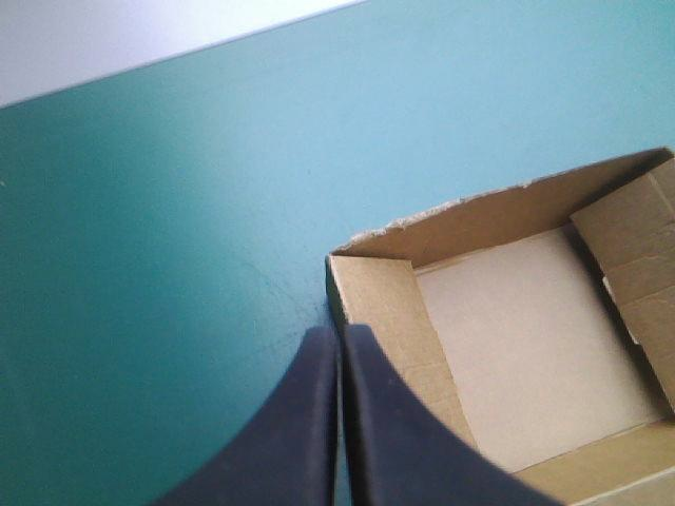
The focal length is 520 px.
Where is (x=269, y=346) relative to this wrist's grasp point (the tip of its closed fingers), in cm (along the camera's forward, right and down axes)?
(32.3, -5.6, 7.0)

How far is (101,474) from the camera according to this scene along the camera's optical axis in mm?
405

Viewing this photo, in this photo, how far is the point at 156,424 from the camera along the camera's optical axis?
419 mm

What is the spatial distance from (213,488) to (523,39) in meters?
0.594

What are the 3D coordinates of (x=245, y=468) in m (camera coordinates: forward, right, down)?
(0.066, -0.011, 0.030)

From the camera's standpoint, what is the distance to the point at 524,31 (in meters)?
0.568

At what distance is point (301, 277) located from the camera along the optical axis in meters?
0.465

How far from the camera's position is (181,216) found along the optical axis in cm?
48.5

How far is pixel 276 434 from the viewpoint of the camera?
0.075 m

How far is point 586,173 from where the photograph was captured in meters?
0.356

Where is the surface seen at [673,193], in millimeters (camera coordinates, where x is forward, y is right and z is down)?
(363, 234, -23)

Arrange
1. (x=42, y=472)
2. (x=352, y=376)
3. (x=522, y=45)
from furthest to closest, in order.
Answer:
(x=522, y=45) > (x=42, y=472) > (x=352, y=376)

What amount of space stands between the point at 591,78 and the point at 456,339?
31.6 cm

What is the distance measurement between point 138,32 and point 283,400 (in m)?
0.577

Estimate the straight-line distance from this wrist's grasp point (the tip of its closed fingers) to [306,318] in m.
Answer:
0.336

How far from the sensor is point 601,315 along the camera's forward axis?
1.465ft

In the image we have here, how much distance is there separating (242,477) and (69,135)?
52.9 cm

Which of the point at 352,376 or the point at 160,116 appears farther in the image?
the point at 160,116

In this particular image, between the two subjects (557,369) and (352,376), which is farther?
(557,369)

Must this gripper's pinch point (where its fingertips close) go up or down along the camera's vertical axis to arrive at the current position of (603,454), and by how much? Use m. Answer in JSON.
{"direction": "down", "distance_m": 0.133}

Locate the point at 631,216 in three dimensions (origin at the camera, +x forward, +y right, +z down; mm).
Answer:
(393, 222, -8)

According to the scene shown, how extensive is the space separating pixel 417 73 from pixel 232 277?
28.4cm

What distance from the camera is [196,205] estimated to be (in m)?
0.490

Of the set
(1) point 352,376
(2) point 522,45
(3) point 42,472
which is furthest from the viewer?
(2) point 522,45

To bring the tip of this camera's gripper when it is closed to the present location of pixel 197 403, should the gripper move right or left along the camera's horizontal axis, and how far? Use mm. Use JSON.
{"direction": "left", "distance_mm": 110}

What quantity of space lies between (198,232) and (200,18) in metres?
0.256
